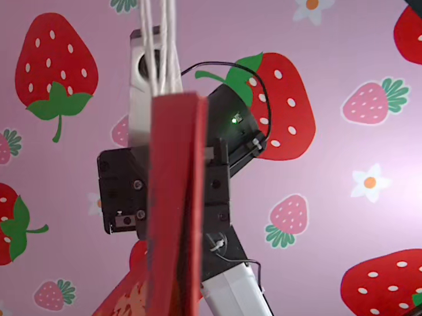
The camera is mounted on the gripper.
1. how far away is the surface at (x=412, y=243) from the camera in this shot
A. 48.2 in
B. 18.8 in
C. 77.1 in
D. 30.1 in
D
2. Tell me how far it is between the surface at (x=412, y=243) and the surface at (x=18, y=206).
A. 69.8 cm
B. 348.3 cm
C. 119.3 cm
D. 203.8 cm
A
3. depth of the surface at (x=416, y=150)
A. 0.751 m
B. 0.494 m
A
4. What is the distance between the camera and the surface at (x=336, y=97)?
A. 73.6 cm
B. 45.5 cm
A
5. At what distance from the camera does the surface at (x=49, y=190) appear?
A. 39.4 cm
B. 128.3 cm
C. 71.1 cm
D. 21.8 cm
C
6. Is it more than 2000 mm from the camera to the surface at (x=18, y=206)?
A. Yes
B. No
B
